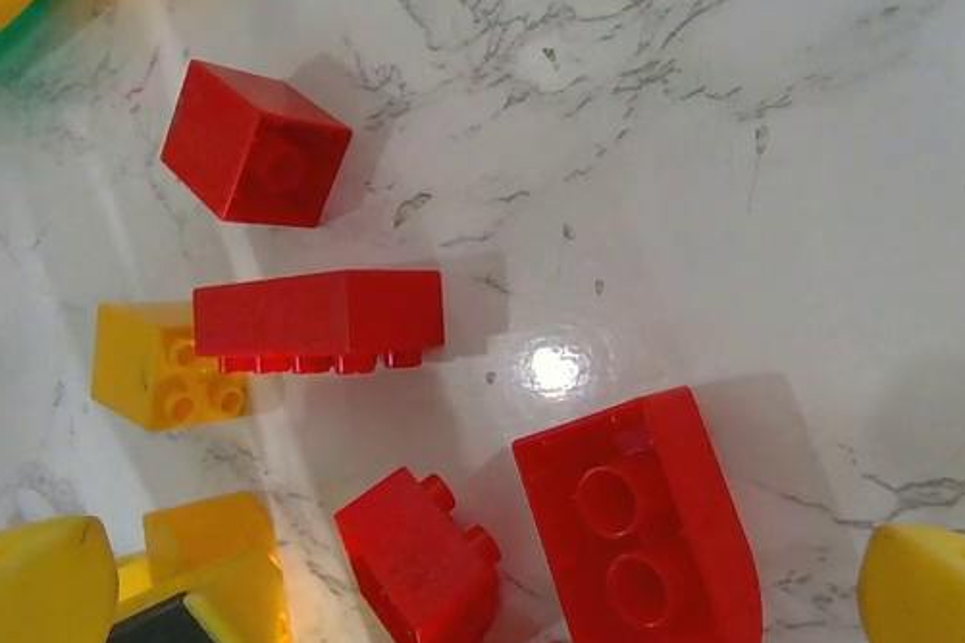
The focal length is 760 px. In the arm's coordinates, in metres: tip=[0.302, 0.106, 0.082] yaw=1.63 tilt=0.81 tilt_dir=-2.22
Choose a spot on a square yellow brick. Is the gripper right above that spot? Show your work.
Square yellow brick: at (151, 378)
Where the gripper would land: (665, 490)
Offset right in the picture ≈ -0.155 m
Offset up in the picture ≈ 0.011 m
Picture right, in the arm's axes = (cos(yaw), sin(yaw)) = (cos(1.63), sin(1.63)) = (-0.059, 0.998)
Picture up, in the arm's axes = (-sin(yaw), cos(yaw)) = (-0.998, -0.059)
Move = offset right × picture right + offset up × picture up = -0.155 × (-0.059, 0.998) + 0.011 × (-0.998, -0.059) = (-0.002, -0.155) m
Target = tip + move = (0.302, 0.106) + (-0.002, -0.155) = (0.300, -0.049) m
Distance to move = √((-0.002)² + (-0.155)²) = 0.155 m
Lined up (within 0.02 m)? 0.155 ≥ 0.02, so no
